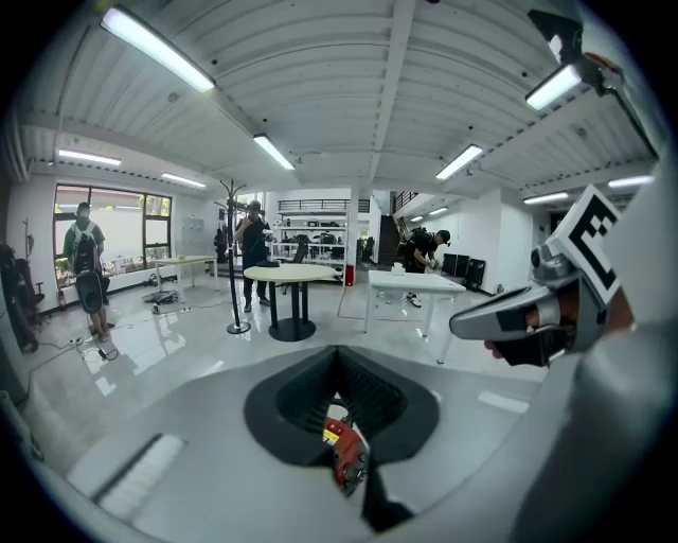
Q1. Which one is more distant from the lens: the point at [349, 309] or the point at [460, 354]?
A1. In this photo, of the point at [349, 309] and the point at [460, 354], the more distant one is the point at [349, 309].

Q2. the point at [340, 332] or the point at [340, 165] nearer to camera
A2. In the depth comparison of the point at [340, 332] and the point at [340, 165], the closer one is the point at [340, 332].

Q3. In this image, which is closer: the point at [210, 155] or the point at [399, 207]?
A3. Looking at the point at [210, 155] and the point at [399, 207], what sits nearer the lens is the point at [210, 155].

